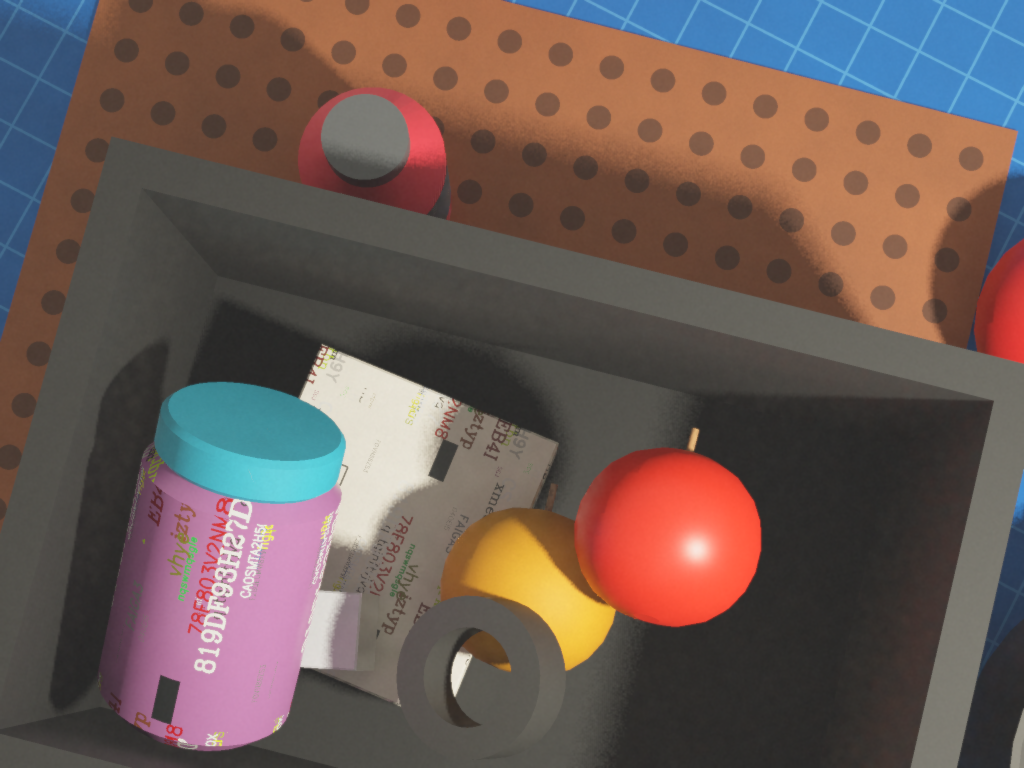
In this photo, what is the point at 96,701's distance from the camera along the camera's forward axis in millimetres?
775

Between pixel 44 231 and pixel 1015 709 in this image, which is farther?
pixel 44 231

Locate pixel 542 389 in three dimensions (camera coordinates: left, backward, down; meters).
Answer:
(-0.012, -0.800, 0.002)

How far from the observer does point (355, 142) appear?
0.70 m

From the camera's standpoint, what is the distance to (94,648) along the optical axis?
74.6 cm

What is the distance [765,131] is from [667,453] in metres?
0.20

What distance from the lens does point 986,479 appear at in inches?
24.74

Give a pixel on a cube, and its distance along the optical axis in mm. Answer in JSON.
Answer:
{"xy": [342, 632], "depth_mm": 700}

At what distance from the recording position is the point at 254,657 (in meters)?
0.65

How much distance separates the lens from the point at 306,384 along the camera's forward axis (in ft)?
2.42

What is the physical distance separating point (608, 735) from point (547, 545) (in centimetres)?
13.4

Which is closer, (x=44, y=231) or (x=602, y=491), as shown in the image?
(x=602, y=491)

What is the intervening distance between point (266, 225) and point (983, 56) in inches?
12.87

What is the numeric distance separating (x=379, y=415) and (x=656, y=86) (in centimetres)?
18.5

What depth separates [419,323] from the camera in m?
0.79

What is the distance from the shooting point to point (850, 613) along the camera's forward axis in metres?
0.79

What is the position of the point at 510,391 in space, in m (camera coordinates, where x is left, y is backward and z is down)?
(0.001, -0.799, 0.003)

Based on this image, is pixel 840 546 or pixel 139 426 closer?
pixel 139 426
